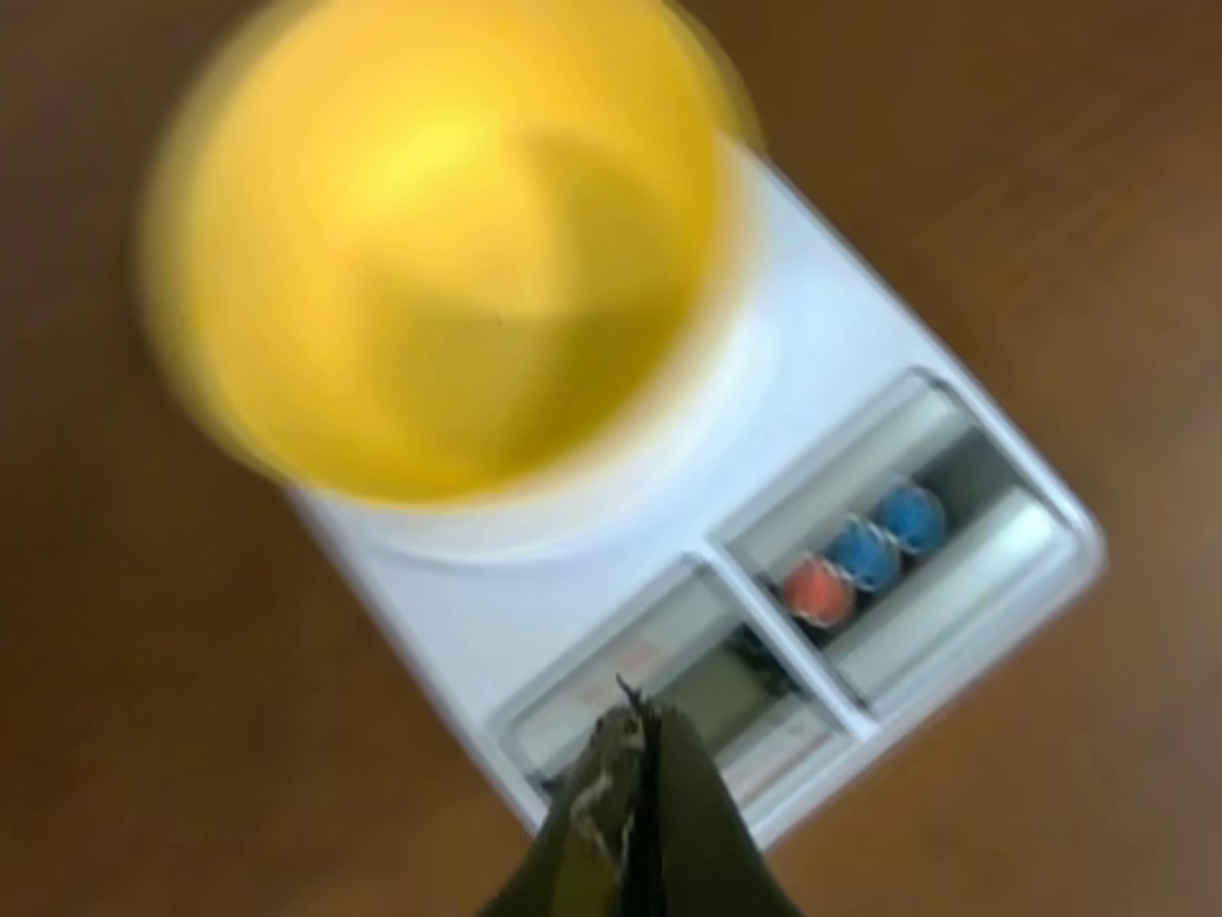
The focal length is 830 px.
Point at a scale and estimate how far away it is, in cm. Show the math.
Location: (795, 569)
Endpoints: (449, 727), (948, 353)
Size in the image = sqrt((948 - 449)^2 + (727 - 353)^2) = 624 px
Real size: about 15.7 cm
Depth = focal length * real size / size in the image = 830 * 15.7 / 624 = 20.9 cm
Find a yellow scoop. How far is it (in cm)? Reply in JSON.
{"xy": [444, 230], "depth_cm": 21.1}
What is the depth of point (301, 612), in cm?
24.2
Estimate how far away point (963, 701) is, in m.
0.211
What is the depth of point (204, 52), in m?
0.288
